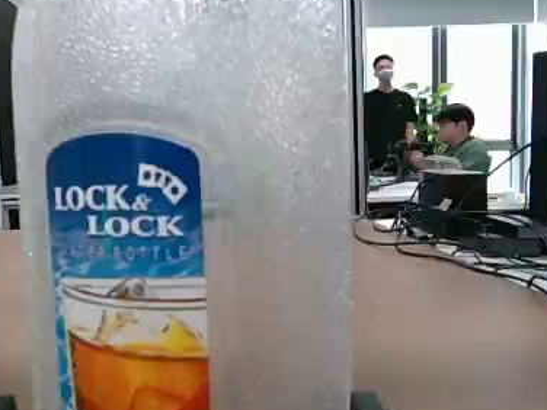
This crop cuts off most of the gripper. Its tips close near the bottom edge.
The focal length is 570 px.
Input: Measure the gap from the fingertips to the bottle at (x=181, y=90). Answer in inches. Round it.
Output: ~3 inches
